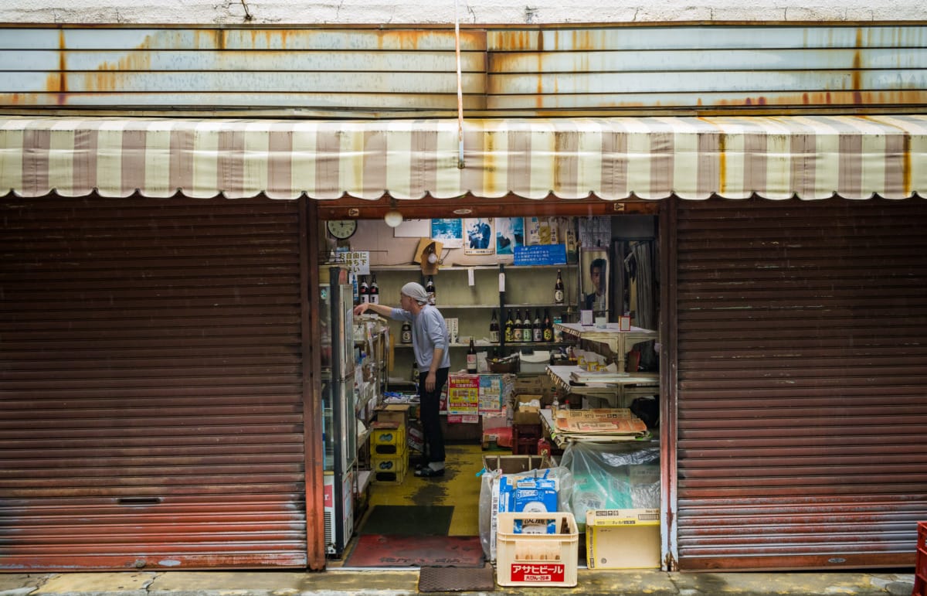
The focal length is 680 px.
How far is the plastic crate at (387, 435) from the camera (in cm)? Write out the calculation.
Edges: (369, 435), (405, 435)
Actual span ≈ 40.8 cm
Span in the image = 405 - 369 = 36 px
Depth = focal length · actual span / span in the image = 680 · 40.8 / 36 = 770.7 cm
